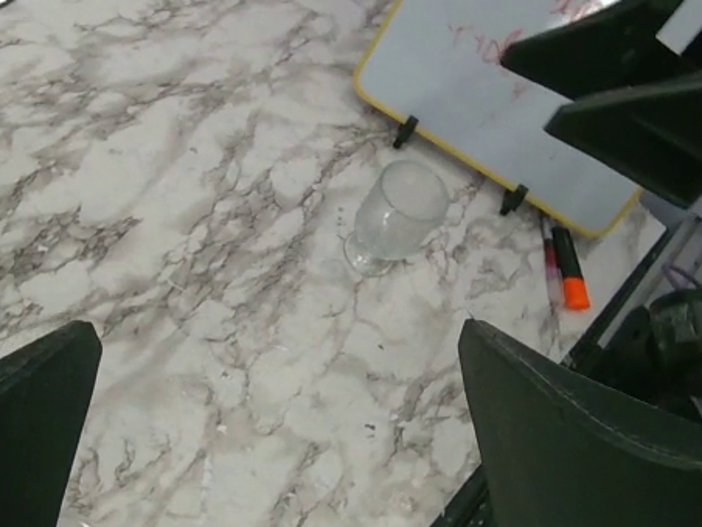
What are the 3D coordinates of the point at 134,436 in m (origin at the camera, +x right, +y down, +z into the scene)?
(-0.171, 0.136, 0.469)

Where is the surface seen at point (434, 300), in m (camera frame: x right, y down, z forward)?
(0.085, 0.038, 0.638)

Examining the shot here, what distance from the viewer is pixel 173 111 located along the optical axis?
0.640m

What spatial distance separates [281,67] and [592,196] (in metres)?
0.394

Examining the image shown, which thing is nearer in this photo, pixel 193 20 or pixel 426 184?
pixel 426 184

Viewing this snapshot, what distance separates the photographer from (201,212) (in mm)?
592

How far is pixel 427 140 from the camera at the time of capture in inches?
29.64

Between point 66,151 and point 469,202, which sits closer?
point 66,151

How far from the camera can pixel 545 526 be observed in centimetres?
10.1

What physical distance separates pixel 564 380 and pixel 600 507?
2.6cm

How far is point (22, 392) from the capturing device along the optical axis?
4.17 inches

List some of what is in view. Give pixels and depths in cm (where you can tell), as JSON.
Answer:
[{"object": "whiteboard", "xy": [457, 72], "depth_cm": 69.9}, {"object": "clear wine glass", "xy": [395, 210]}, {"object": "orange marker", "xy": [566, 274], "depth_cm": 70.5}]

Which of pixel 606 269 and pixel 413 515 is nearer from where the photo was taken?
pixel 413 515

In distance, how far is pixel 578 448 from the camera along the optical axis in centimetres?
8.9

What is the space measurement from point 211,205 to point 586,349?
42.7cm

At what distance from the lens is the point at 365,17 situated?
0.833 metres

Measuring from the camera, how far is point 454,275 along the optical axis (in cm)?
66.4

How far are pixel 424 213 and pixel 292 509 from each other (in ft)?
0.902
